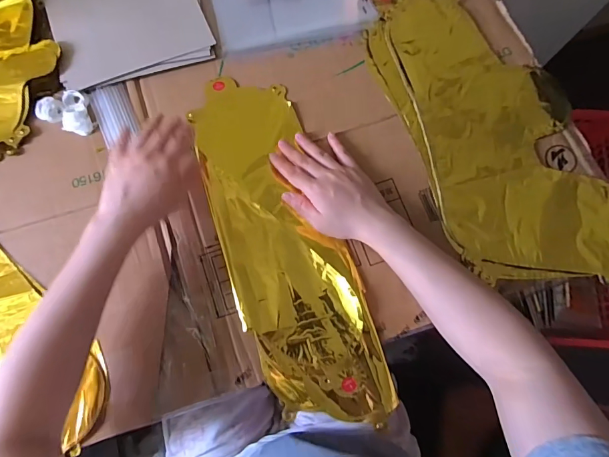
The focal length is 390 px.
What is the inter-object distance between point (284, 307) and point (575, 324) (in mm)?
813

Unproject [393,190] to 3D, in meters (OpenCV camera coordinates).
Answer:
(0.106, -0.046, 0.481)

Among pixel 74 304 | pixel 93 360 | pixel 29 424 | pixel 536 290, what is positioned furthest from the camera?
pixel 536 290

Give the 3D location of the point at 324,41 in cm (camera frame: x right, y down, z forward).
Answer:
(2.5, -25.0, 52.7)

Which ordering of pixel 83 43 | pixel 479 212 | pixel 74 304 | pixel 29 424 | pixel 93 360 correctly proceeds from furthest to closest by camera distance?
pixel 83 43 > pixel 479 212 > pixel 93 360 > pixel 74 304 > pixel 29 424

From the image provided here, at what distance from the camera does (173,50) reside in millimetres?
603

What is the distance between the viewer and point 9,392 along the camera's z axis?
0.933 ft

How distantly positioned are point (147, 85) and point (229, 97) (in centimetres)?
10.9

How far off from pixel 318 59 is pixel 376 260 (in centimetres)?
27.3

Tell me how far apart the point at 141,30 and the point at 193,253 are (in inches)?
14.64

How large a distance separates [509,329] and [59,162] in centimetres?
53.1

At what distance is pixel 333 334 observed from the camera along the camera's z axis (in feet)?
1.414

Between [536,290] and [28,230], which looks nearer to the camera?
[28,230]

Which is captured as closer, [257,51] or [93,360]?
[93,360]

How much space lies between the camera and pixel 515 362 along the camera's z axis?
37.8 centimetres

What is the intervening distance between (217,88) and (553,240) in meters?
0.443

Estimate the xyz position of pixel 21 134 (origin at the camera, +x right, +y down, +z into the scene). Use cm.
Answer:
(-34.9, -11.6, 45.8)

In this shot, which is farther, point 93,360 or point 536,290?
point 536,290

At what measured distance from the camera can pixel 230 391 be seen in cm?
42.1

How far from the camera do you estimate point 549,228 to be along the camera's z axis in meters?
0.481

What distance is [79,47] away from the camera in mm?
543

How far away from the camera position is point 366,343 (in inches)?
17.00

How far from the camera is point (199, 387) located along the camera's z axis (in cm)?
41.8
